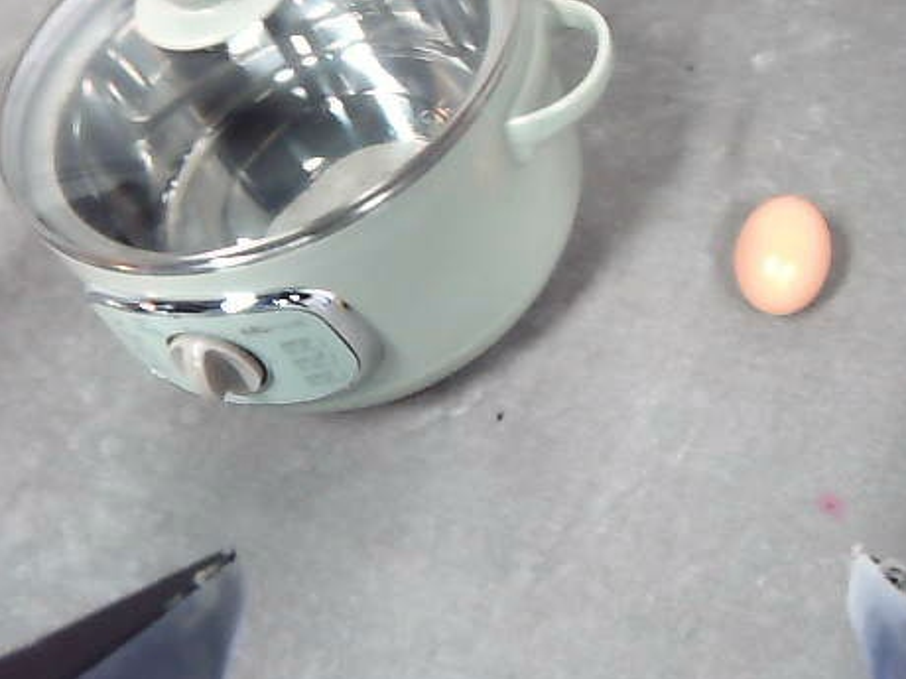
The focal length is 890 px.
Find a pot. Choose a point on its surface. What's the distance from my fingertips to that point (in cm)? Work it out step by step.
Where the fingertips would meet: at (566, 575), depth ~ 13.4 cm
Pot: at (345, 229), depth ~ 32.7 cm
Ahead = object depth - fingertip depth = 32.7 - 13.4 = 19.3 cm
Right of the fingertips ~ -8.1 cm
Down from the fingertips ~ -9.1 cm
Distance = sqrt(ahead**2 + right**2 + down**2) = sqrt(19.3**2 + (-8.1)**2 + (-9.1)**2) = 22.8 cm
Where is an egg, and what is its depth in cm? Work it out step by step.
Location: (782, 254)
Opposite edges: (783, 195), (783, 313)
Size in the image = 313 - 195 = 118 px
Actual size ~ 5.5 cm
Depth = focal length * actual size / size in the image = 890 * 5.5 / 118 = 41.5 cm
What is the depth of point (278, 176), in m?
0.487
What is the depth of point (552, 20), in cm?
37.8
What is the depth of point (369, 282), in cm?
34.9
